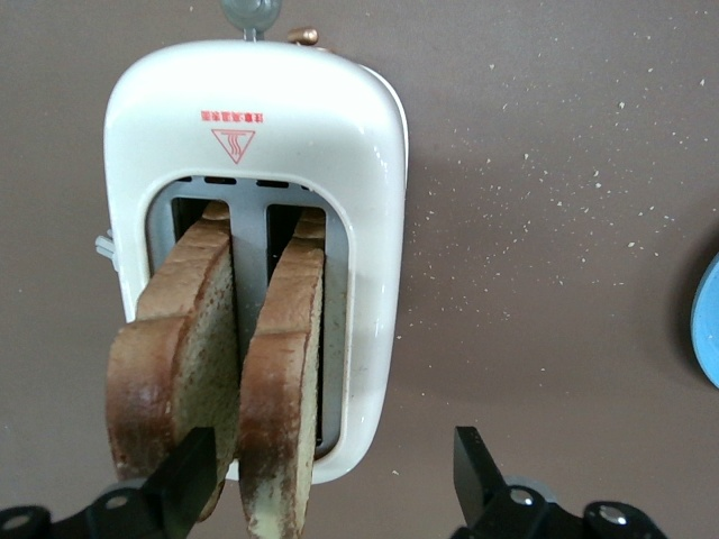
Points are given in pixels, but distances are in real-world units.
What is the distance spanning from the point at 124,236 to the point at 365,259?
4.15 inches

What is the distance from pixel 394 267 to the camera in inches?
7.64

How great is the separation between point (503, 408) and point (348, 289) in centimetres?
27.9

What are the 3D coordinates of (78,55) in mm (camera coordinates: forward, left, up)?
(309, 204, 157)

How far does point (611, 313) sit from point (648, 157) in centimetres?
12.6

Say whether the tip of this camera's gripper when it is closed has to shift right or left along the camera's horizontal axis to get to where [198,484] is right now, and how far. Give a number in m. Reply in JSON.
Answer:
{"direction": "left", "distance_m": 0.042}

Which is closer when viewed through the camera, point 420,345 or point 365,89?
point 365,89

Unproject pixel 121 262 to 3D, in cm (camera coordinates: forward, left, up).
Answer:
(19.4, 10.8, 0.5)

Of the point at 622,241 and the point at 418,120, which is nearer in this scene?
the point at 418,120

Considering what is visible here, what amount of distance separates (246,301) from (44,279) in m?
0.291

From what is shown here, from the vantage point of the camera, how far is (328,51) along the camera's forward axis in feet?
0.961

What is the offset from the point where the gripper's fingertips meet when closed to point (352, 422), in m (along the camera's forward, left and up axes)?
(0.051, -0.005, -0.011)

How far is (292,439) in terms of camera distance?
0.435 ft

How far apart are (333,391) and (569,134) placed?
0.245 metres

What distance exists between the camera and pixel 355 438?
221 millimetres

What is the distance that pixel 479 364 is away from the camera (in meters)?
0.386

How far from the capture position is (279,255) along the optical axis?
0.649 feet

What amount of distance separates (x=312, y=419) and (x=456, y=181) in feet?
0.705

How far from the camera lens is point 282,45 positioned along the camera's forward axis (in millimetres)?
168

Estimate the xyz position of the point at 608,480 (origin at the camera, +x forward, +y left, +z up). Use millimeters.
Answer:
(425, -242, -203)

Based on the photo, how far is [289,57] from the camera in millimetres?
162

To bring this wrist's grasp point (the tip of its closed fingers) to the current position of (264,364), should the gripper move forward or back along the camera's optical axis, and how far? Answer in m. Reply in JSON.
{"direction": "back", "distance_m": 0.030}

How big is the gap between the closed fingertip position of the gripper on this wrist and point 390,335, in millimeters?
59

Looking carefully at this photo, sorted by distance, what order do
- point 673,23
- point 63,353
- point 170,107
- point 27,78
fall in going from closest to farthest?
point 170,107 → point 673,23 → point 27,78 → point 63,353

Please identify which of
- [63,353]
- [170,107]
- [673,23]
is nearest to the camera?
[170,107]

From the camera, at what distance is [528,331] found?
0.370 m

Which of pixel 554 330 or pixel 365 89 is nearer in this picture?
pixel 365 89
